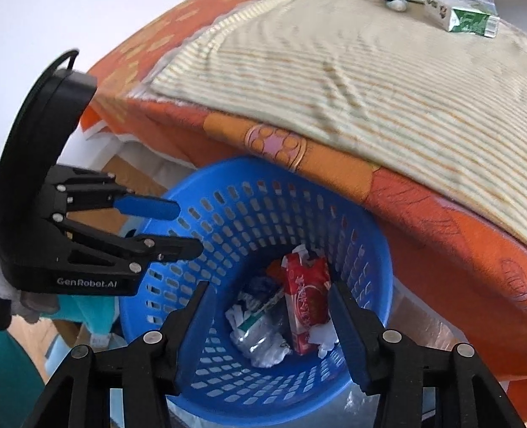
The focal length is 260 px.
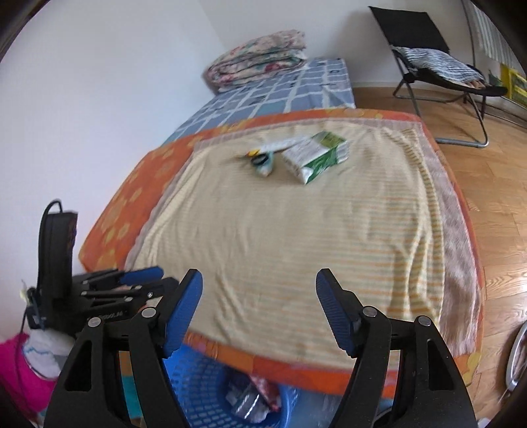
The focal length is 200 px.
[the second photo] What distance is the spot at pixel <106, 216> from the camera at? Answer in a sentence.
The spot at pixel <106, 216> has a depth from the camera of 26.0 in.
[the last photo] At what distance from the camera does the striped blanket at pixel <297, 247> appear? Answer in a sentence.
The estimated depth of the striped blanket at pixel <297, 247> from the camera is 10.7 in.
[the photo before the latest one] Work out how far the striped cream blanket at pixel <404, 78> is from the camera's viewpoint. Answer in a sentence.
The estimated depth of the striped cream blanket at pixel <404, 78> from the camera is 7.4 in.
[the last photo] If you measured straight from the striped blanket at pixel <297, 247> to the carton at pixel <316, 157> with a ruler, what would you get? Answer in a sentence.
The distance of the striped blanket at pixel <297, 247> from the carton at pixel <316, 157> is about 5.9 in.
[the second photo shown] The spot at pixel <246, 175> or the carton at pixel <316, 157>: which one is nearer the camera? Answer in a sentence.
Between the spot at pixel <246, 175> and the carton at pixel <316, 157>, the one closer to the camera is the carton at pixel <316, 157>.
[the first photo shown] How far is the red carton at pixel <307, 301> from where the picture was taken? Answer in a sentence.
From the lens, the red carton at pixel <307, 301> is about 13.4 in away.
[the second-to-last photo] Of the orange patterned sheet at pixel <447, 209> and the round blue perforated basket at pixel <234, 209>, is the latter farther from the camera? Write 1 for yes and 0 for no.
1
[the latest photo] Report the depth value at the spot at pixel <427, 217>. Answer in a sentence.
Relative to the camera, the spot at pixel <427, 217> sits at a depth of 8.6 in.
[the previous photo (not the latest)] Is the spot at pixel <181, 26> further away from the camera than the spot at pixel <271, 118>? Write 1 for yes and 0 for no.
1
